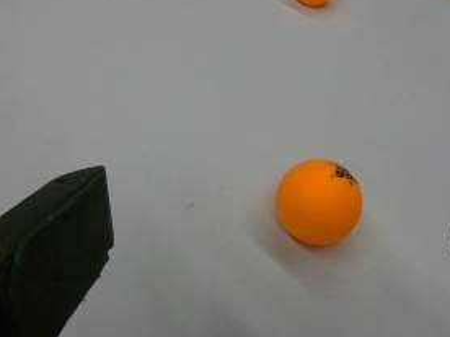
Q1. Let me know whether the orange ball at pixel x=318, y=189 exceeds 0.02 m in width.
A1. yep

